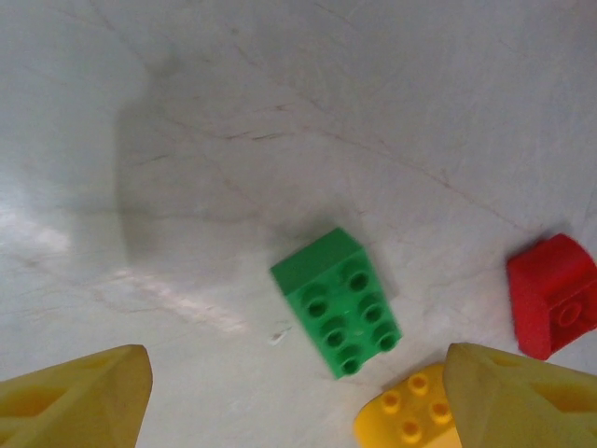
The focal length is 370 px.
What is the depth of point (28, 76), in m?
0.092
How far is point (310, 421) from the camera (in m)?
0.173
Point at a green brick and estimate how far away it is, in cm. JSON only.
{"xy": [338, 304], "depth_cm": 12.8}
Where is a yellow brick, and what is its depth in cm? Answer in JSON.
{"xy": [406, 421], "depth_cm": 16.3}
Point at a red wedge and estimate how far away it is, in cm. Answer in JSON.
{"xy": [552, 294], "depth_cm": 16.2}
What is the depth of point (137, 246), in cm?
11.7
